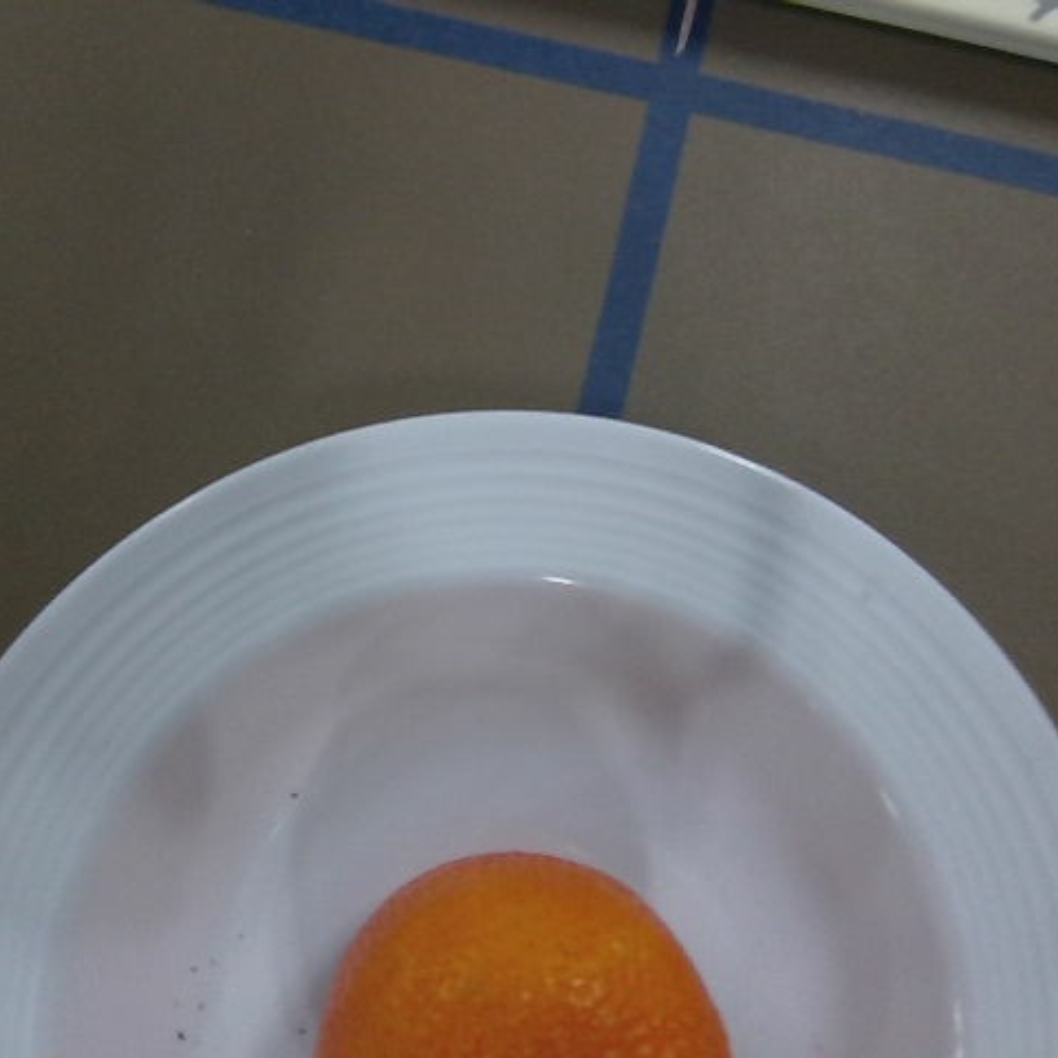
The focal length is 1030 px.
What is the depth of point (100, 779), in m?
0.18
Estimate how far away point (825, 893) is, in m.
0.19
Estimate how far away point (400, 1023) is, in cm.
15.4
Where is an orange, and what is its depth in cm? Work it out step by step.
Pixel: (505, 953)
Endpoints: (347, 955), (686, 955)
Size in pixels = 686 - 347 = 339 px
Real size ≈ 5.6 cm
Depth = focal length * real size / size in pixels = 1030 * 5.6 / 339 = 17.0 cm
